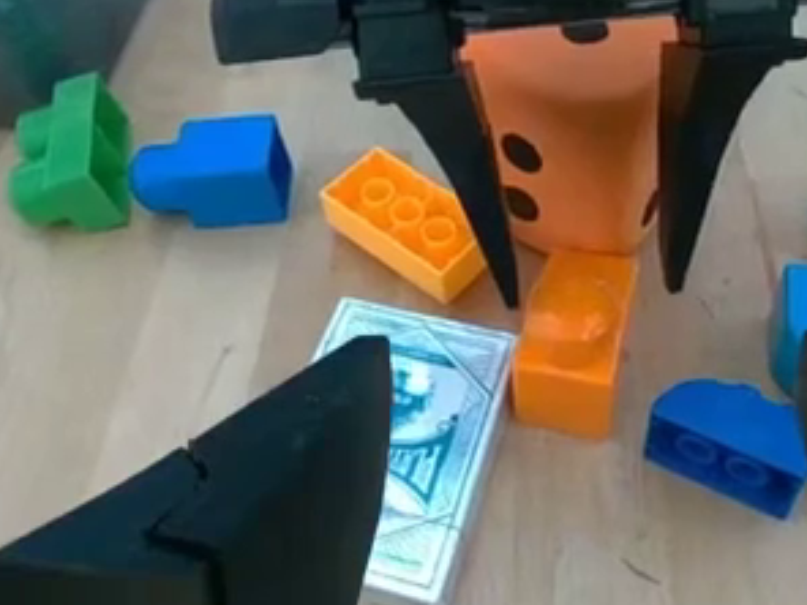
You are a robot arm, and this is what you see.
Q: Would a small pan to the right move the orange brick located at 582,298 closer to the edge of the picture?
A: no
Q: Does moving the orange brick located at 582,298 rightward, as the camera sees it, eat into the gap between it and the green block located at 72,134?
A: no
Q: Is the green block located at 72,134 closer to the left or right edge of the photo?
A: left
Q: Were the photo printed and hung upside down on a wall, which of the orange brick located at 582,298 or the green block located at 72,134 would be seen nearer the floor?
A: the green block
